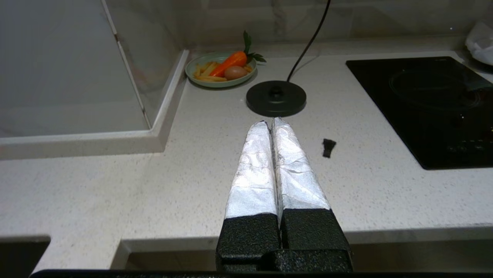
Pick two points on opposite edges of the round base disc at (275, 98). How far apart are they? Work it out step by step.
Physical size ≈ 14.0 cm
Opposite edges: (246, 98), (306, 98)
Size in pixels = 306 − 246 = 60 px
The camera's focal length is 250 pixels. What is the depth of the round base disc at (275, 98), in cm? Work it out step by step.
Distance from the camera = focal length × physical size / size in pixels = 250 × 14.0 / 60 = 58.3 cm
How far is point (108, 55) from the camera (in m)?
0.367
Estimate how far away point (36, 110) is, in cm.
43.2
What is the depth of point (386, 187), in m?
0.403
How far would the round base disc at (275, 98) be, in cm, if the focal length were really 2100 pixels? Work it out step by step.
Distance from the camera = focal length × physical size / size in pixels = 2100 × 14.0 / 60 = 490.0 cm
